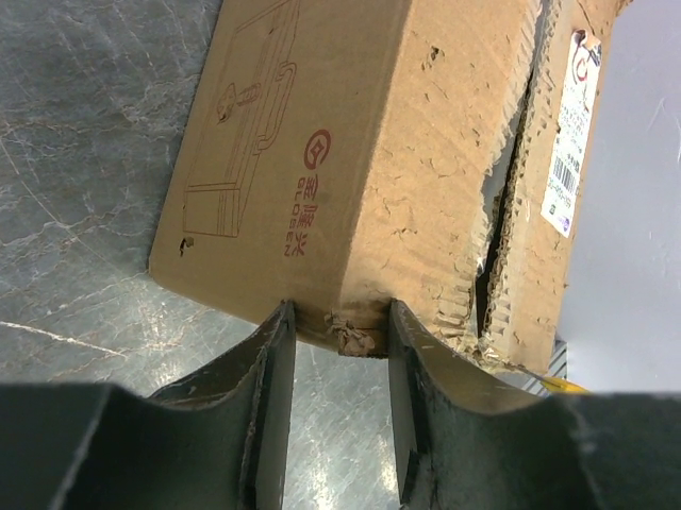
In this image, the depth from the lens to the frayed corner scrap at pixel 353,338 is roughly 12.8 centimetres.
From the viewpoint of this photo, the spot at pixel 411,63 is 13.6 centimetres away.
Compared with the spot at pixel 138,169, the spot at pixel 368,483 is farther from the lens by 18.1 centimetres.
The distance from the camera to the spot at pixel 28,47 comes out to 21.2 centimetres.
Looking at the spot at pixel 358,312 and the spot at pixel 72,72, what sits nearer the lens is the spot at pixel 358,312.
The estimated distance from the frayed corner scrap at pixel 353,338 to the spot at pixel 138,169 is 19.6 centimetres.
